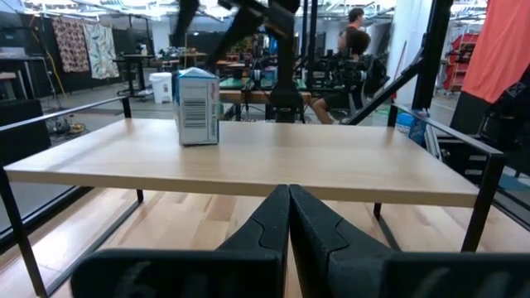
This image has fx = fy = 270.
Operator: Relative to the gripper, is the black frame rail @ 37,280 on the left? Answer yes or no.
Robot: yes
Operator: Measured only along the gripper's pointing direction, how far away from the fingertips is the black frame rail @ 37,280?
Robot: 0.124 meters
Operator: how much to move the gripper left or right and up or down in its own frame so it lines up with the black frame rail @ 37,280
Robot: 0.258 meters to the left; 0.173 meters down
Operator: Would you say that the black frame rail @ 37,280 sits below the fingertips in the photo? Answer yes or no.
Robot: yes
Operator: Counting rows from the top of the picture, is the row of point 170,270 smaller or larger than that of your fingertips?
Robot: larger
